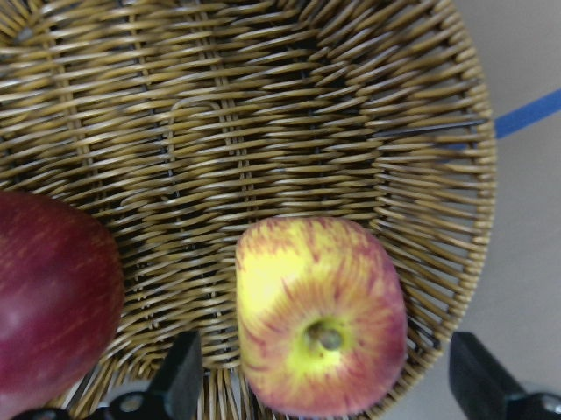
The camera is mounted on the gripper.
The surface at [486, 134] has a depth from the camera of 149 mm.
Straight-line distance, the surface at [486, 134] to the surface at [407, 405]: 158 mm.
From the viewpoint of this photo, the surface at [407, 405] is 226 mm away.
Seen from the camera, the surface at [527, 323] lies at a depth of 221 mm.
